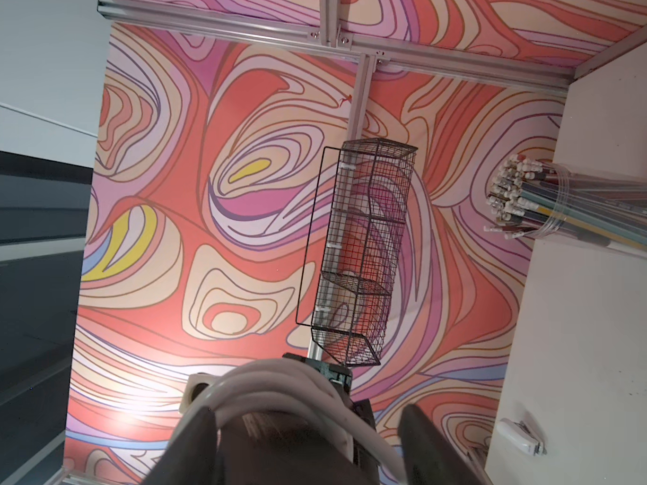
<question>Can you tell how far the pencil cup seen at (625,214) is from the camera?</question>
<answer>340 millimetres</answer>
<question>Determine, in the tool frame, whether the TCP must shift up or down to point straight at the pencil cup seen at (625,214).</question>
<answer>down</answer>
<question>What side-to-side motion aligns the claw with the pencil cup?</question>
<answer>right by 340 millimetres</answer>
